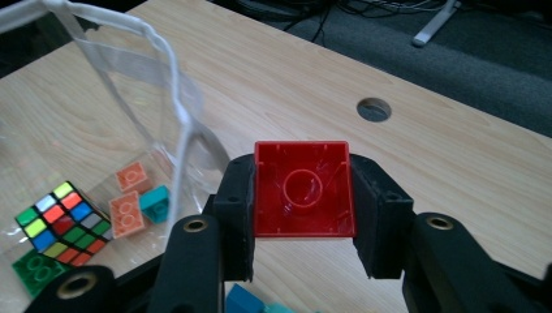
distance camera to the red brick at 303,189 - 3.8 in
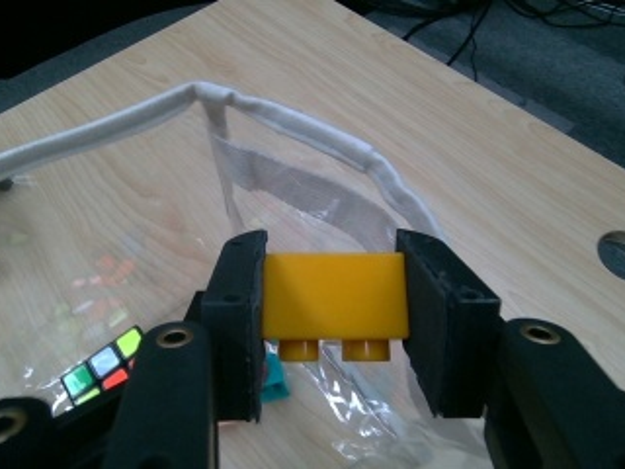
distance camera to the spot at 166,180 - 15.8 in
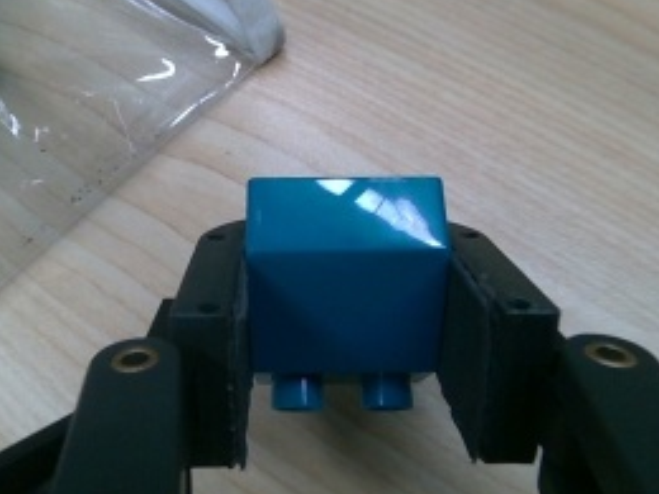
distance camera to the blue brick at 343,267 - 3.3 in
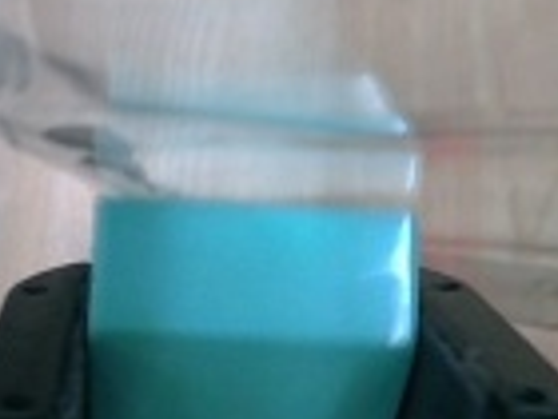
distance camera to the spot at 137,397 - 3.5 in
